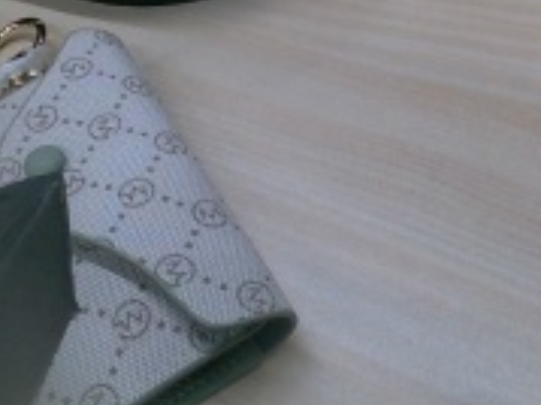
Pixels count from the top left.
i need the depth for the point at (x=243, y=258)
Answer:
Around 14.5 cm
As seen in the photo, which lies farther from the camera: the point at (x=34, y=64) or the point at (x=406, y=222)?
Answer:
The point at (x=34, y=64)
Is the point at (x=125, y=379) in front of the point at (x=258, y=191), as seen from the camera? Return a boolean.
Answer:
True
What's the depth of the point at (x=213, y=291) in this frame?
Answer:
Around 13.8 cm
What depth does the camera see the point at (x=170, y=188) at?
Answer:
Around 15.4 cm
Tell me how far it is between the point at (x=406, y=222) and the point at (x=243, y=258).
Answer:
Around 4.7 cm
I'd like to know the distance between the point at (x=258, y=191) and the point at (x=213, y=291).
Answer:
Around 4.8 cm
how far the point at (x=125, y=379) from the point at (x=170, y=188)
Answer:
Around 4.4 cm
